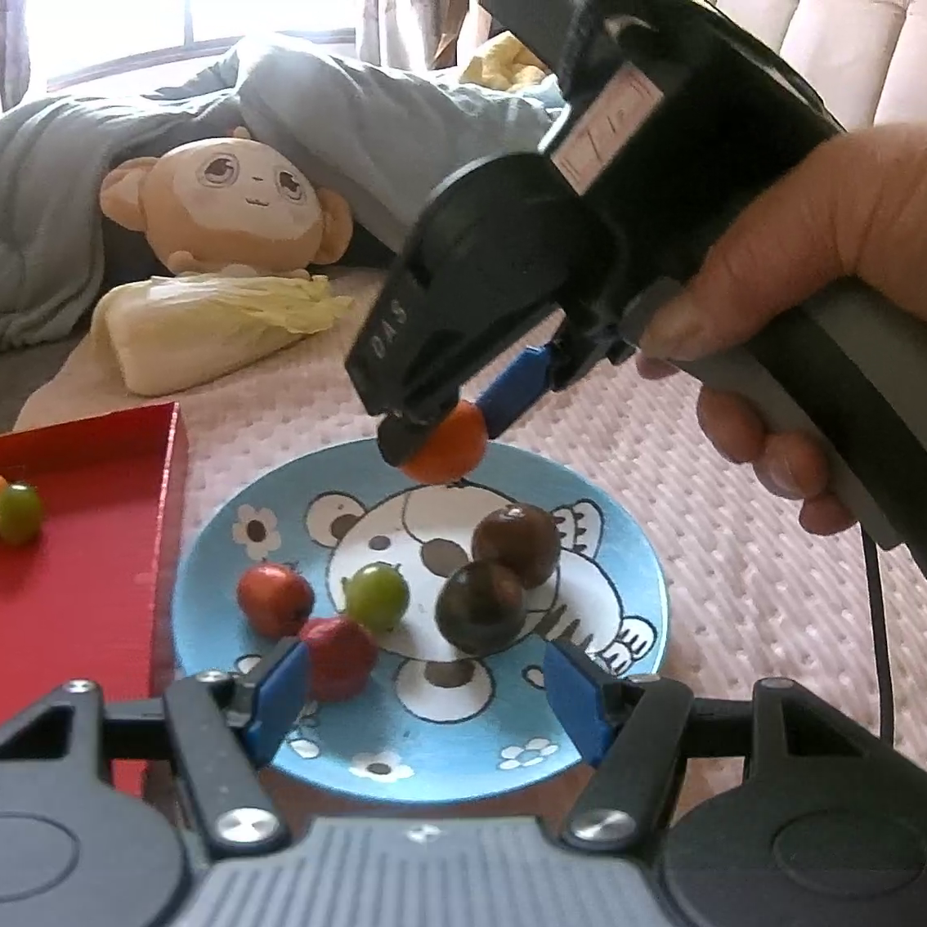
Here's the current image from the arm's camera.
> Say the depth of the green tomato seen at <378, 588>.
24.3 cm
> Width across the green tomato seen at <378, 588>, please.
2.6 cm
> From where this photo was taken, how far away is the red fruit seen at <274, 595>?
23.4 cm
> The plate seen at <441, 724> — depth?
21.6 cm
